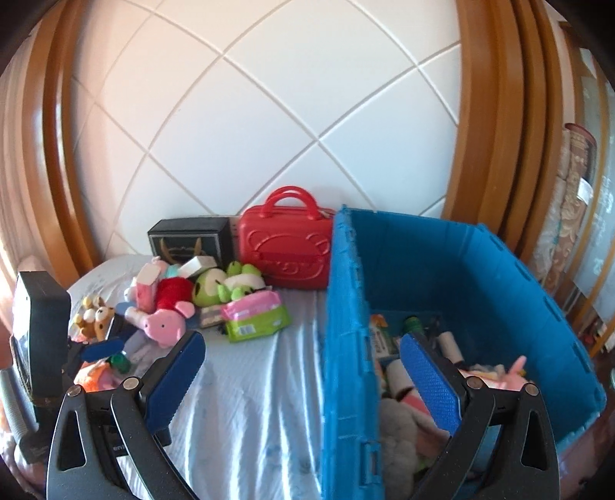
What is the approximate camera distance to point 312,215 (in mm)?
604

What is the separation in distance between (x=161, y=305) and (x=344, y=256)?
447 mm

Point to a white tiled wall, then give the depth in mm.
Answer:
(269, 115), 587 mm

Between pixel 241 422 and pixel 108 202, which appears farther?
pixel 108 202

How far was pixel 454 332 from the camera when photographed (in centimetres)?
54.9

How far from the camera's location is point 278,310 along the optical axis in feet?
1.82

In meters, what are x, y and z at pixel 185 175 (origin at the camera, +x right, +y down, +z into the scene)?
(-0.386, -0.287, 0.672)

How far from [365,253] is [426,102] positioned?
527mm

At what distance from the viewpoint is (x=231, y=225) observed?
75.5cm

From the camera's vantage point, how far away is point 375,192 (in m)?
0.71

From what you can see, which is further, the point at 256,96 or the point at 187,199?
the point at 187,199

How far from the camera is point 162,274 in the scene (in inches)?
22.92

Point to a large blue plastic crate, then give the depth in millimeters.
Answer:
(481, 269), 474 millimeters

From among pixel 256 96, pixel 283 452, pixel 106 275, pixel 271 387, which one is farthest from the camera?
pixel 106 275

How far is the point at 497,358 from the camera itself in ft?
1.16

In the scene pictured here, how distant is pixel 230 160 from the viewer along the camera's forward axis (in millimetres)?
657

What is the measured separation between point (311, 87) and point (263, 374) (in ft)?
2.47

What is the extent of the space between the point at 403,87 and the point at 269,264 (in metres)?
0.67

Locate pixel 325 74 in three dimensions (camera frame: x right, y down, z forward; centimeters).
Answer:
(6.3, -53.5, 51.7)
